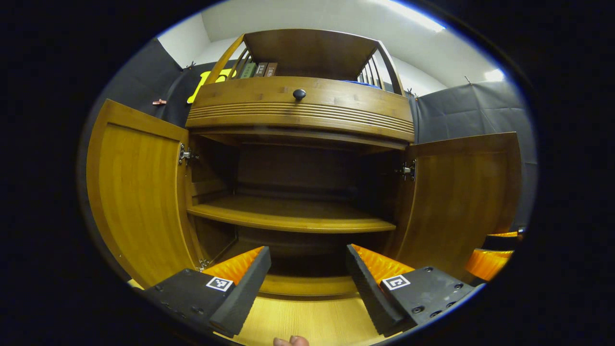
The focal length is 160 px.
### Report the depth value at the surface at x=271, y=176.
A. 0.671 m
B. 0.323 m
B

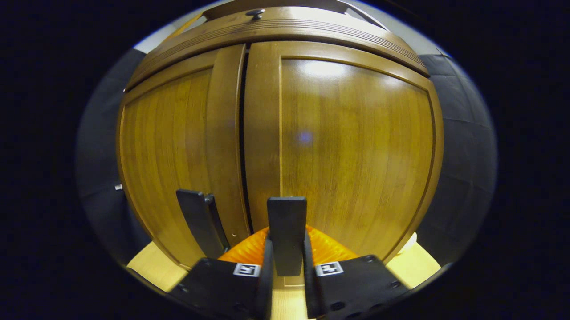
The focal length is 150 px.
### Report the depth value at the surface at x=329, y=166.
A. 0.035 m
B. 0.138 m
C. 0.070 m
B

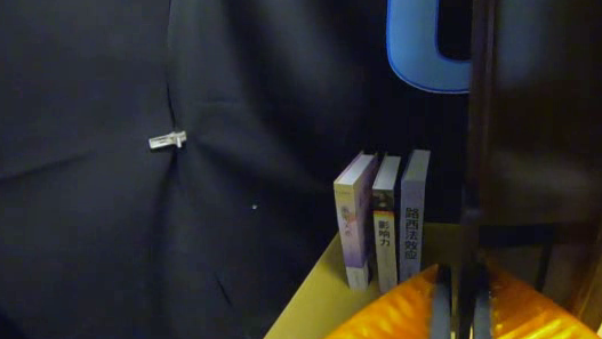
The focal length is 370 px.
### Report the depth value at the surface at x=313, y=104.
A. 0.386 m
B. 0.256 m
A

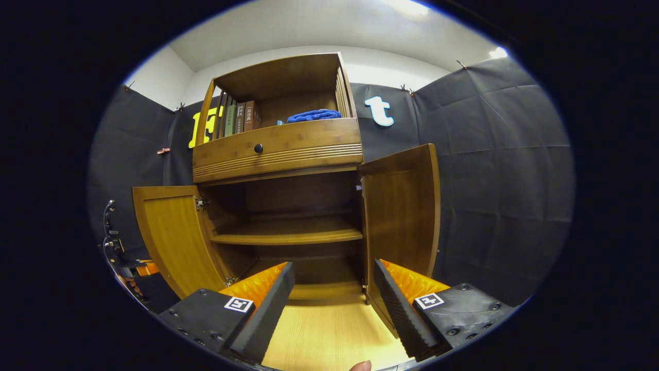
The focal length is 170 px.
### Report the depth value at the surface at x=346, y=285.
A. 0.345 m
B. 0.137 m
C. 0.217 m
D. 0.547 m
D

